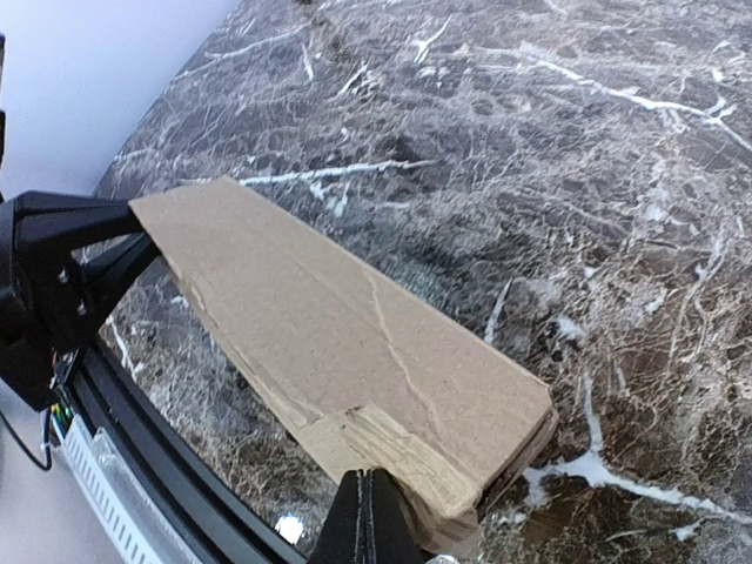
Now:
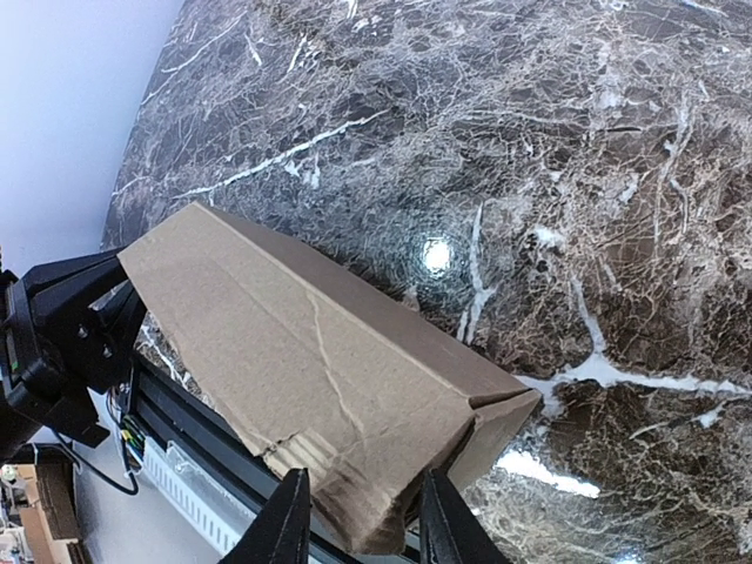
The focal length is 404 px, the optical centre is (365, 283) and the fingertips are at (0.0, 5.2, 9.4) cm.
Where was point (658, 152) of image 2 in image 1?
[689, 273]
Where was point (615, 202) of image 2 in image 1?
[640, 311]
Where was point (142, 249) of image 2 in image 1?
[161, 202]
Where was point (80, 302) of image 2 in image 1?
[73, 239]
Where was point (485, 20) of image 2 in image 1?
[553, 105]
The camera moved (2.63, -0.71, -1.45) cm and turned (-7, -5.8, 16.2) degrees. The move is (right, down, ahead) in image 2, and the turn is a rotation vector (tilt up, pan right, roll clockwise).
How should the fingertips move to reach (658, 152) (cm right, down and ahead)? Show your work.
In image 1: (689, 273)
Lens distortion: too large to triangulate
Estimated depth ≈ 14.7 cm
Right of the camera ≈ 13.7 cm
Down from the camera ≈ -6.1 cm
From the fingertips = (right, down, depth) - fingertips = (13.7, -6.1, 14.7) - (0.0, 5.2, 9.4) = (13.7, -11.3, 5.3) cm
If I closed now, would that point be between the fingertips? no
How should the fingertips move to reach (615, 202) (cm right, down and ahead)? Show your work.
In image 1: (640, 311)
Lens distortion: too large to triangulate
Estimated depth ≈ 15.9 cm
Right of the camera ≈ 11.5 cm
Down from the camera ≈ -3.7 cm
From the fingertips = (right, down, depth) - fingertips = (11.5, -3.7, 15.9) - (0.0, 5.2, 9.4) = (11.5, -8.9, 6.5) cm
If I closed now, would that point be between the fingertips? no
